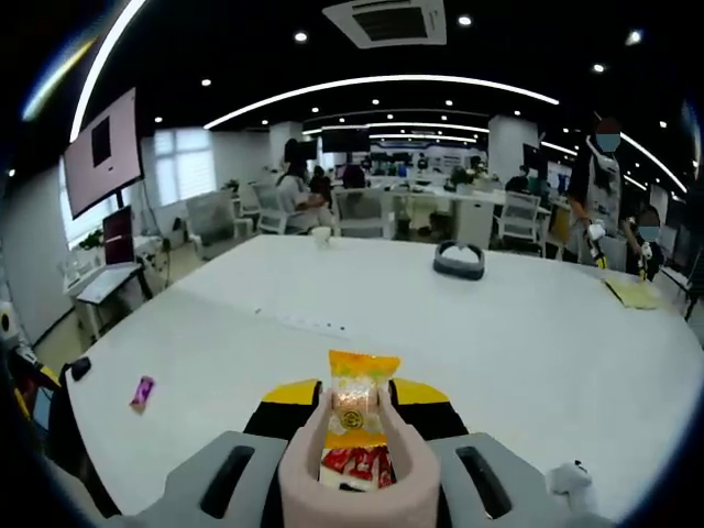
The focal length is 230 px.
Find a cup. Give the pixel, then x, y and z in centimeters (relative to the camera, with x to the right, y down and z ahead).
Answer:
(320, 237), at (-13.6, -14.0, 90.5)

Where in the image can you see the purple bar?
(142, 393)

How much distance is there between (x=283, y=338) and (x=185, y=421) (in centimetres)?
27.4

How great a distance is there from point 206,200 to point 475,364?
2.655m

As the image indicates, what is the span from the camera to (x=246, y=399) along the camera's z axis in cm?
31.8

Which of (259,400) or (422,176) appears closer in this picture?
(259,400)

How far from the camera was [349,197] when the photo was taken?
1.844 meters

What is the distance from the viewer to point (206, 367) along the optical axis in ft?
1.216

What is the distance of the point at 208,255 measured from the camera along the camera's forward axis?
1.724m

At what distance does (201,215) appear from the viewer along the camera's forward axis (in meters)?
1.978

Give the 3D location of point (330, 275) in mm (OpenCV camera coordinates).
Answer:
(-77, 9, 722)

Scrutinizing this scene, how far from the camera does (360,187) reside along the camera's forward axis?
1900 millimetres

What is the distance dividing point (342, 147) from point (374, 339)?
276.2 cm

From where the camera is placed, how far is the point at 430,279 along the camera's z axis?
2.191 feet

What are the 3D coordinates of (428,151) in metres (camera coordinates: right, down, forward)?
(1.798, -2.991, 5.006)

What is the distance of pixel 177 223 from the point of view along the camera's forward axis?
384.2 centimetres

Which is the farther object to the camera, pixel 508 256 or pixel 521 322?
pixel 508 256

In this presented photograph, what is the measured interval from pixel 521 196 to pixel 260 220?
9.540 ft

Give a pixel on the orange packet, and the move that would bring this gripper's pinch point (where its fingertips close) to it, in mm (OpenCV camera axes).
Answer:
(354, 398), offset (-12, 17, -7)

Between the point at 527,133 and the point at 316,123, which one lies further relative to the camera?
the point at 316,123
